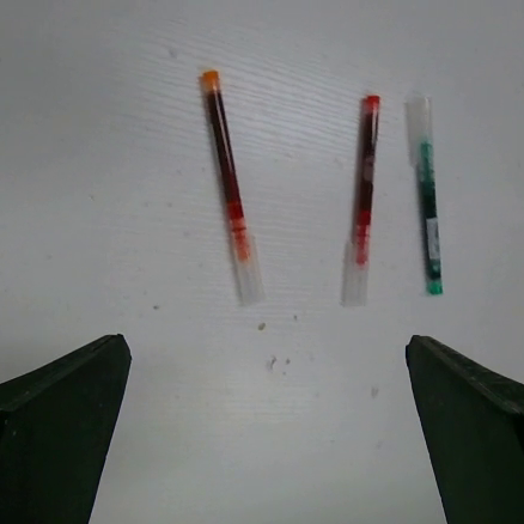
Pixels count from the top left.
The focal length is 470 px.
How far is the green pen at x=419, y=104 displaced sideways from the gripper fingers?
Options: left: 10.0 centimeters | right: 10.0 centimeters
right: 10.0 centimeters
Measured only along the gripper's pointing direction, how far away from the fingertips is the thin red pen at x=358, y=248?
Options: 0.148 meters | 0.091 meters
0.148 meters
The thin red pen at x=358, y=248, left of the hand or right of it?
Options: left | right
right
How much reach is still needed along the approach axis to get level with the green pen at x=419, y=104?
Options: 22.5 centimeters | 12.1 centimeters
22.5 centimeters
